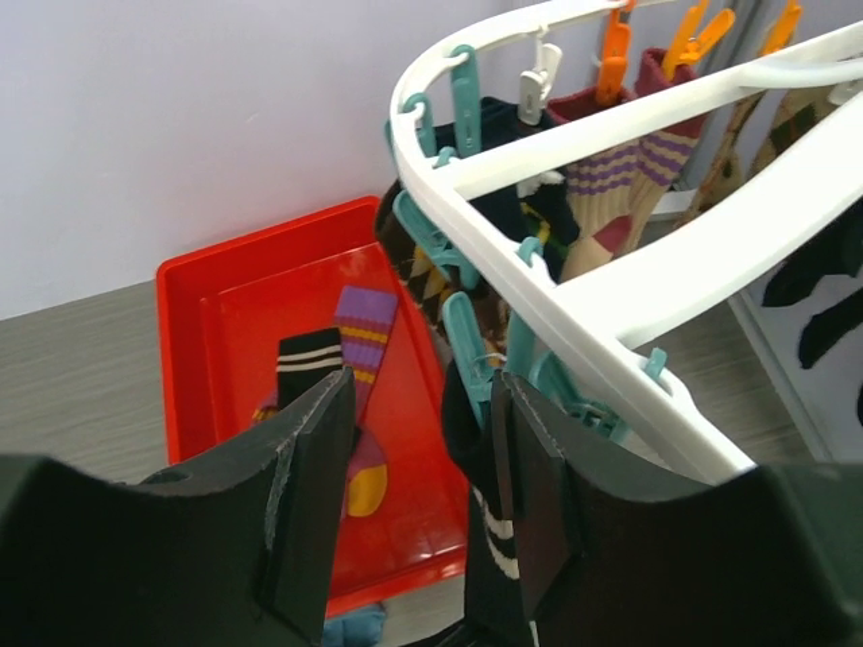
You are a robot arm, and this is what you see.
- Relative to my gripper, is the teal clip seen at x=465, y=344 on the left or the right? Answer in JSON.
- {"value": "right"}
